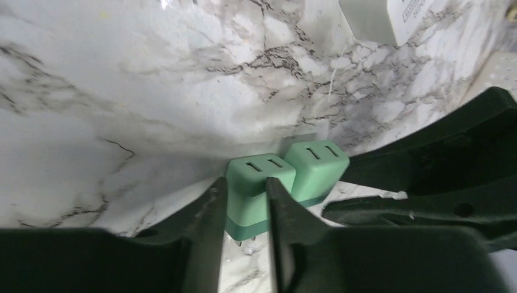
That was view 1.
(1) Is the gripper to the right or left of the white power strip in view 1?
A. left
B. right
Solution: A
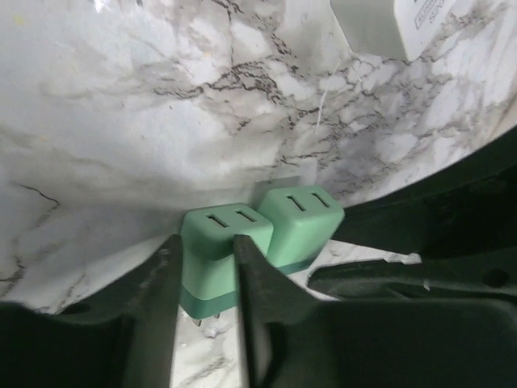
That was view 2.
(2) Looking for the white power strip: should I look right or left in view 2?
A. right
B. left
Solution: A
